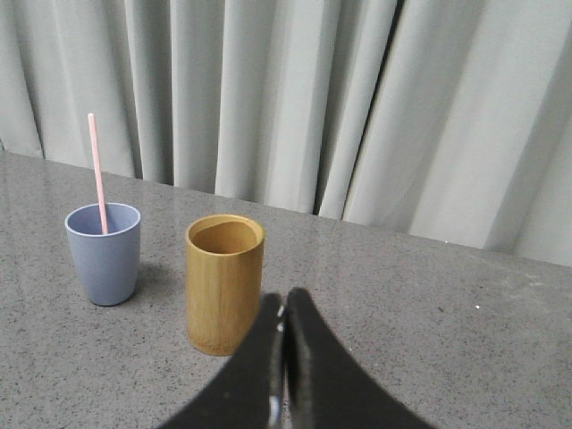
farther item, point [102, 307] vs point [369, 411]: point [102, 307]
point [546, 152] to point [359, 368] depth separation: 0.592 m
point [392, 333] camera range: 0.525 m
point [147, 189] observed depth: 0.807 m
